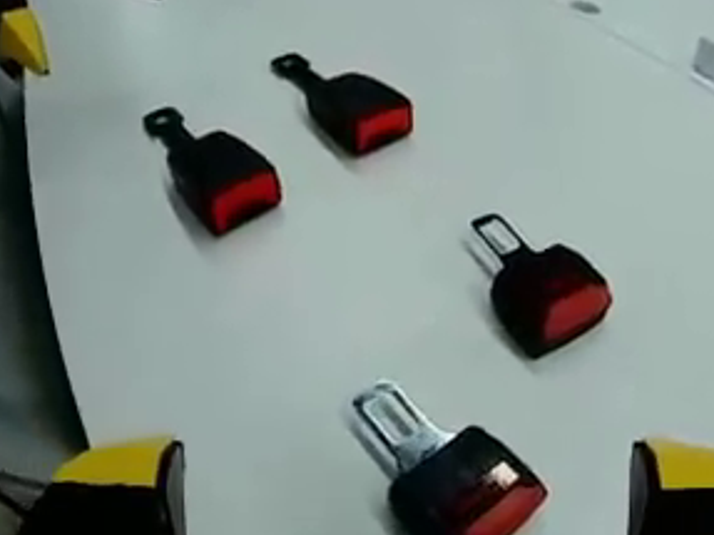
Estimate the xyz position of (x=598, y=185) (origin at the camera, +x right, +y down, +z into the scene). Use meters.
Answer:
(0.177, -0.058, 0.355)

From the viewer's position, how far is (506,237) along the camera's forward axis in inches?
12.43

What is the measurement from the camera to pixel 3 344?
0.272 m

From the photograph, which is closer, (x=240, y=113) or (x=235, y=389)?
(x=235, y=389)

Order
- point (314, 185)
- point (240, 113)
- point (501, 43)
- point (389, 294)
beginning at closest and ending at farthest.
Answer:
point (389, 294) → point (314, 185) → point (240, 113) → point (501, 43)

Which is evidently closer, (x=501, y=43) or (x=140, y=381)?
(x=140, y=381)

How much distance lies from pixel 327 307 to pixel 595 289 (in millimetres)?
144

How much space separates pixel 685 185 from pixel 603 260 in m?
0.132

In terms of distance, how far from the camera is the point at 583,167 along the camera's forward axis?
36.8 cm

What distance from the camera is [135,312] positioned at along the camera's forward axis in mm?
281

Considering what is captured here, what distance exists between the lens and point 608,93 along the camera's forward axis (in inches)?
17.71

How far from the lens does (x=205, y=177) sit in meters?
0.307

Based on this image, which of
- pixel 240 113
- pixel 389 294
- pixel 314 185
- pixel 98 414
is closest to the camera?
pixel 98 414

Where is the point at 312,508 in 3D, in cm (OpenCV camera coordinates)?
(-2.0, 10.5, 21.2)

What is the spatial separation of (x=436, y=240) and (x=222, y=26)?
0.379 m

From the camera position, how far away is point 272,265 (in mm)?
305

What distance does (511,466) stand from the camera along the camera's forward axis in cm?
19.8

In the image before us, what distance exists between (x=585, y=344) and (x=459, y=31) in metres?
0.396

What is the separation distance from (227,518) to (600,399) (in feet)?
0.617

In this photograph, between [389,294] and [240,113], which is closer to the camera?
[389,294]

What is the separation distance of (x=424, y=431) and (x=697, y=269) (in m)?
0.218

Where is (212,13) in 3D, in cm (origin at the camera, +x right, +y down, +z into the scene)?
(-17.3, -29.4, 55.1)

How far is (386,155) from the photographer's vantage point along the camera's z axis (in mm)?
375
